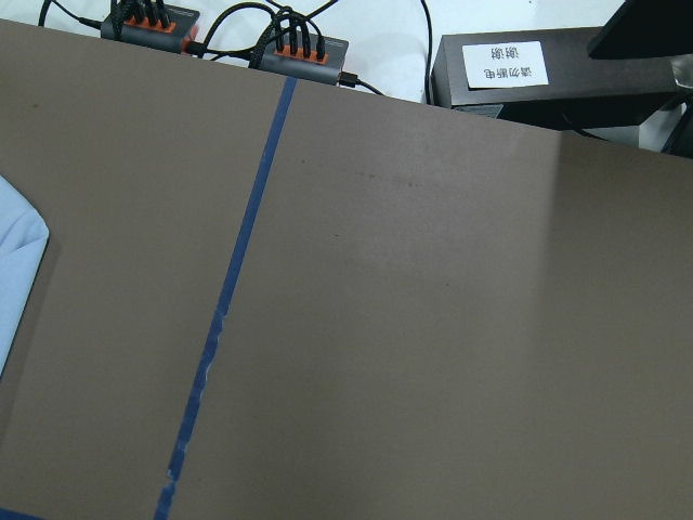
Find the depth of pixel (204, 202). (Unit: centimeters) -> About 42.8 centimeters from the camera.
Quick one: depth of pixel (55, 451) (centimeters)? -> Somewhere near 37.9 centimeters.
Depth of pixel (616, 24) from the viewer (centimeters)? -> About 40.8 centimeters from the camera.
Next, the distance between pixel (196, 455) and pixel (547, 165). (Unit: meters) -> They're about 0.375 meters apart.
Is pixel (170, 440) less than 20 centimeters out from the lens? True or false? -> False.
